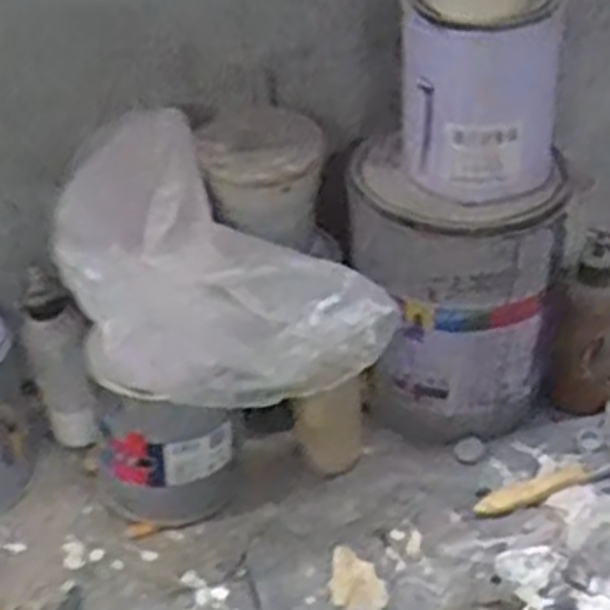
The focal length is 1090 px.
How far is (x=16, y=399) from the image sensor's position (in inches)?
30.94

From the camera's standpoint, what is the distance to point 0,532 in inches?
31.49

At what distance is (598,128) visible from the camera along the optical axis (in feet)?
3.090

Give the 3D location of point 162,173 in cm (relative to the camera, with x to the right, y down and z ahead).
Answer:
(-9.6, -8.9, 74.7)

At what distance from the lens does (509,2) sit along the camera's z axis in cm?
63.4

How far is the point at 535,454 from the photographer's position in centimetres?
83.0

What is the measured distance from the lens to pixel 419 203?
0.741 metres

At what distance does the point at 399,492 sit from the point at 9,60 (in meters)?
0.408

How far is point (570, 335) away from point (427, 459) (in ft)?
0.472

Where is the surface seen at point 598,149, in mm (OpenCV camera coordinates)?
(262, -140, 962)

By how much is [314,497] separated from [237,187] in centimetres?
22.8

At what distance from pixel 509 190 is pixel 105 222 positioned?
0.280 metres

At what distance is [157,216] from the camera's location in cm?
75.0

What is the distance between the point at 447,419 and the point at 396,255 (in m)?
0.153

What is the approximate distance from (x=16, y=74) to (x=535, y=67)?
0.352 m

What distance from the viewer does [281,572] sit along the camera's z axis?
0.752m

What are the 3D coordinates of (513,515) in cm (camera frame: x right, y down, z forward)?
(15.1, 15.2, 78.0)

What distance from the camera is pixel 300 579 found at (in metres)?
0.747
